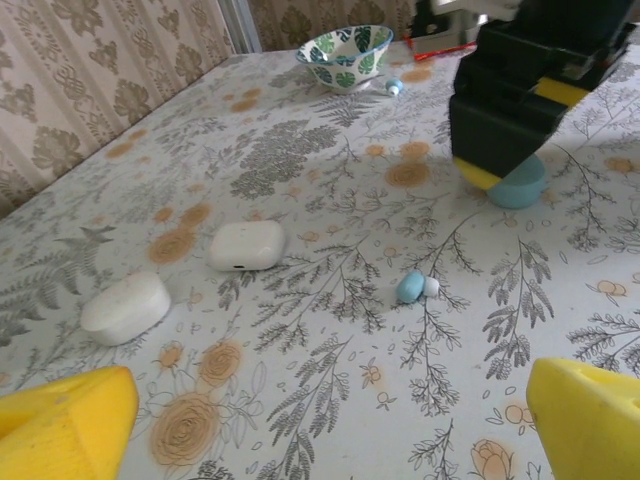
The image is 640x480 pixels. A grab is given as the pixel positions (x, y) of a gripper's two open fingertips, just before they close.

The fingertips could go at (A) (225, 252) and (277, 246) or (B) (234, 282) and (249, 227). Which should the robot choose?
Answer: B

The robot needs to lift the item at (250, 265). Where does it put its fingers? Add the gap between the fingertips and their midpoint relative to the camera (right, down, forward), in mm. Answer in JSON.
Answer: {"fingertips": [[201, 257], [303, 241]], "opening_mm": 86, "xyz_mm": [-58, 7, 312]}

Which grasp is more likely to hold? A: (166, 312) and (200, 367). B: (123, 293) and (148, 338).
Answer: B

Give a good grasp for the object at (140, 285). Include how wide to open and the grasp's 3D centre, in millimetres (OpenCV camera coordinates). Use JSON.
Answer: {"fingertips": [[87, 350], [173, 281]], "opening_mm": 74, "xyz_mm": [-141, 54, 286]}

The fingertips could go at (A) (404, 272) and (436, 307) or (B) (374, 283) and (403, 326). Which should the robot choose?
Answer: A

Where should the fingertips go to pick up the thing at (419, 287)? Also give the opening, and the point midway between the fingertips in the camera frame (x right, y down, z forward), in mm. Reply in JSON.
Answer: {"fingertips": [[402, 271], [431, 311]], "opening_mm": 38, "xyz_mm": [60, 32, 251]}

